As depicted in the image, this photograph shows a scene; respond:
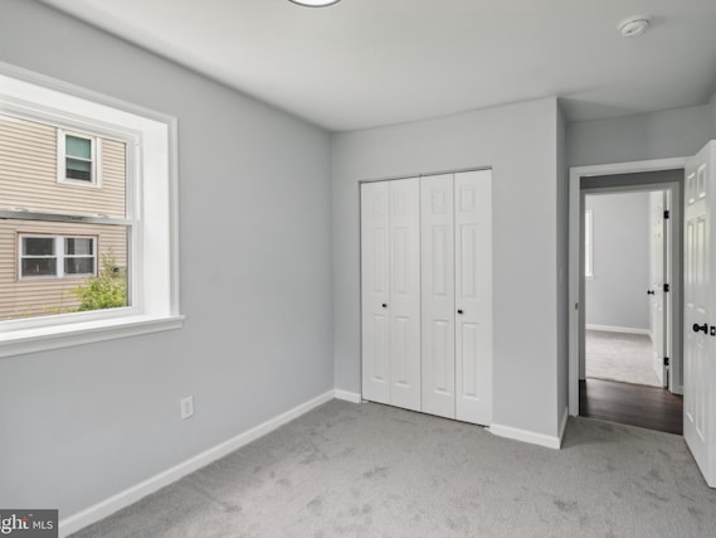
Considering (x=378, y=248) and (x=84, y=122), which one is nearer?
(x=84, y=122)

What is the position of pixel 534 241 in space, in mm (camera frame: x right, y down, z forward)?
(1286, -202, 2890)

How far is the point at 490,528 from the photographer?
1981 millimetres

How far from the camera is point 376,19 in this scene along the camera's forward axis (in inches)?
75.7

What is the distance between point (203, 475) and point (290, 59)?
2.53 m

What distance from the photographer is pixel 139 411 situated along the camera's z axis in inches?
90.0

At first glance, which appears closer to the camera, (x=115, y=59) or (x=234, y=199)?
(x=115, y=59)

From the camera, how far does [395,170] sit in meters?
3.49

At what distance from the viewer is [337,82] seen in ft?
8.69

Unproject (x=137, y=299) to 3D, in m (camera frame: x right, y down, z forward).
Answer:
(-1.35, 0.19, 2.54)

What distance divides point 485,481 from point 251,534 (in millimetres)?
1347

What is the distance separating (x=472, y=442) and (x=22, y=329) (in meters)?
2.79

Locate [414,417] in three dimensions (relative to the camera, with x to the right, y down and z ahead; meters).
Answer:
(0.48, 1.25, 3.37)

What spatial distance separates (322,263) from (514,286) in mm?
1685

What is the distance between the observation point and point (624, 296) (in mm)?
6869

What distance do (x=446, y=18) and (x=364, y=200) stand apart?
1927 millimetres

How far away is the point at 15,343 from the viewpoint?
179 centimetres

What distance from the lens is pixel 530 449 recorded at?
2.81 metres

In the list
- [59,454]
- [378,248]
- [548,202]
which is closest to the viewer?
[59,454]

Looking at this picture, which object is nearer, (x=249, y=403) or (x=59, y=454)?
(x=59, y=454)

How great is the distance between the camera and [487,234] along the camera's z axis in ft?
10.2

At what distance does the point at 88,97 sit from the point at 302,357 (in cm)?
231

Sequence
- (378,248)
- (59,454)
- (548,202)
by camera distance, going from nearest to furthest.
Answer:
(59,454) → (548,202) → (378,248)
